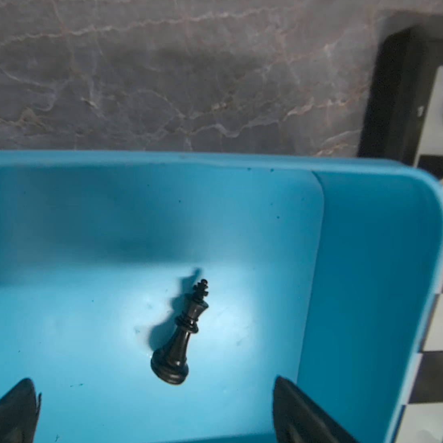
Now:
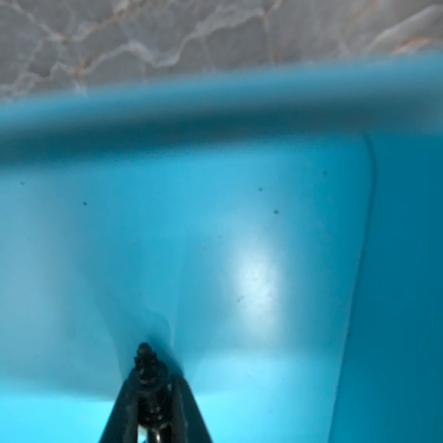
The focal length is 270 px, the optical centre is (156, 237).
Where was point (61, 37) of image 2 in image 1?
[184, 116]
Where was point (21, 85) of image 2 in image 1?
[157, 134]
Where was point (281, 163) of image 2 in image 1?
[282, 192]
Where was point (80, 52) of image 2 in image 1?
[191, 124]
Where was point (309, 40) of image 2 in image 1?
[298, 136]
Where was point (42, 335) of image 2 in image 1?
[133, 284]
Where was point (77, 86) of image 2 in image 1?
[186, 139]
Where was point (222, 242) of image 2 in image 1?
[250, 231]
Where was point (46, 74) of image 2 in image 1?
[172, 131]
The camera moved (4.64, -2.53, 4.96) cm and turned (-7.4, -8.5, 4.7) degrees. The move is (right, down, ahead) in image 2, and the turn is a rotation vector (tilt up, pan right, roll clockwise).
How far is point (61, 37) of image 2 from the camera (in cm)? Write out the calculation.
In image 1: (184, 116)
Lens distortion: small, but non-square pixels can throw off triangulation
Estimated depth ~ 6.1 cm
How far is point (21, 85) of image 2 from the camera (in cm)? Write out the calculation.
In image 1: (157, 134)
Lens distortion: small, but non-square pixels can throw off triangulation
Estimated depth ~ 6.5 cm
